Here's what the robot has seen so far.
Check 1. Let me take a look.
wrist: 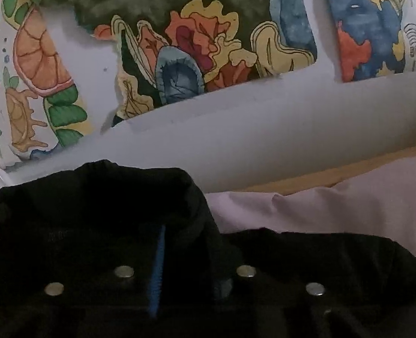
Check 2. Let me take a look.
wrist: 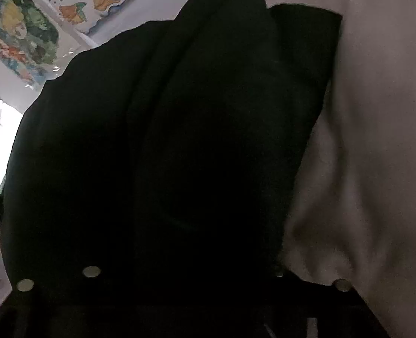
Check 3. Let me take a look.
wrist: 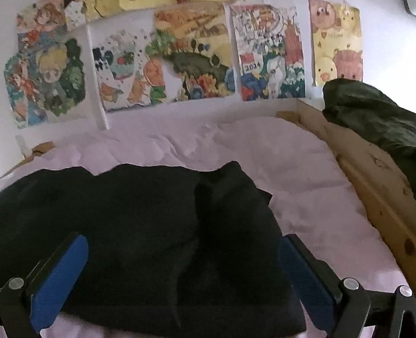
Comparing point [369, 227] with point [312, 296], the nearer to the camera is point [312, 296].
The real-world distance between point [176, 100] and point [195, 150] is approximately 26.2 cm.
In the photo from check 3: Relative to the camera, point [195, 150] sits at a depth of 67.3 cm.
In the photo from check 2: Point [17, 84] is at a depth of 74.7 cm.
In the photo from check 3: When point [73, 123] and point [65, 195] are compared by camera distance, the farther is point [73, 123].
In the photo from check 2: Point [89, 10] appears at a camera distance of 39.1 cm.
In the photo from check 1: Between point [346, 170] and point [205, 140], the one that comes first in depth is point [346, 170].
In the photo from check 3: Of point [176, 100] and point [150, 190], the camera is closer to point [150, 190].
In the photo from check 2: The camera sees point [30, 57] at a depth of 56.7 cm.
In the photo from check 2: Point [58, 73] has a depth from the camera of 62.9 cm.
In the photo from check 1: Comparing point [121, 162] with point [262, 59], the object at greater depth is point [121, 162].
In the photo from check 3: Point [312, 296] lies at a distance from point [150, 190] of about 23.2 cm.
